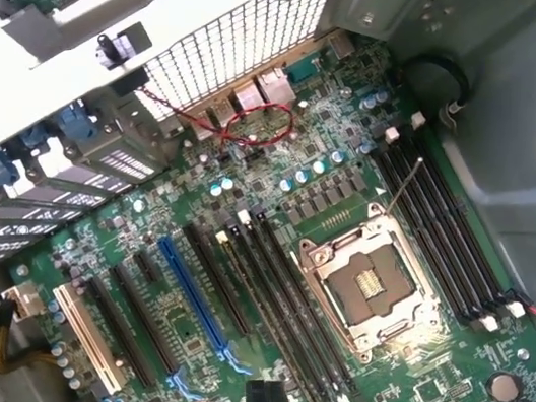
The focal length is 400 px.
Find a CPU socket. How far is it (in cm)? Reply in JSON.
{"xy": [365, 276], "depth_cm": 28.8}
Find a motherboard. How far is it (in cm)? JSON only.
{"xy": [266, 262], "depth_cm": 28.7}
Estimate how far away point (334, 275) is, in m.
0.288
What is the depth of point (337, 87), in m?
0.285
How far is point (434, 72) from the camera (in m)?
0.248
